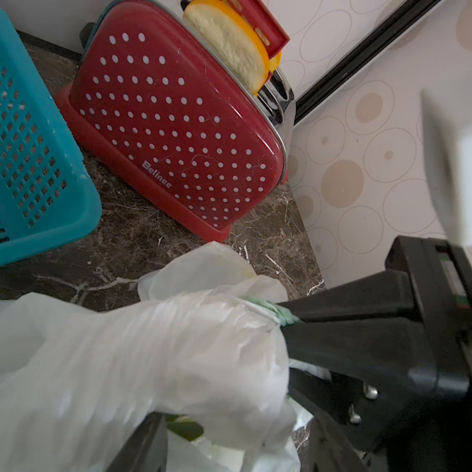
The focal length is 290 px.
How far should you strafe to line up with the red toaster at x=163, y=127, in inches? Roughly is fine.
3 to the left
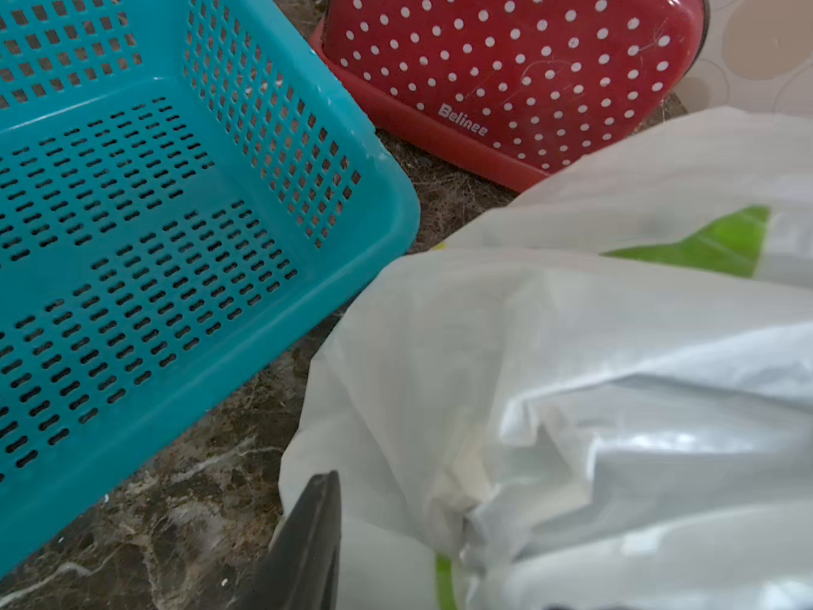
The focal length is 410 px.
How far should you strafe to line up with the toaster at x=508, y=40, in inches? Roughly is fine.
3 to the right
